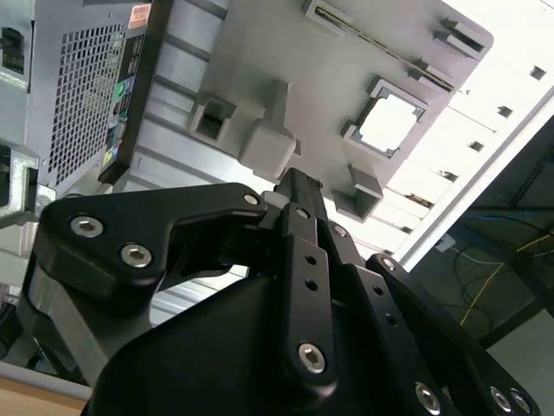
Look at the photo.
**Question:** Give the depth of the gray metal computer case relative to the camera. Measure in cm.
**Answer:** 19.8

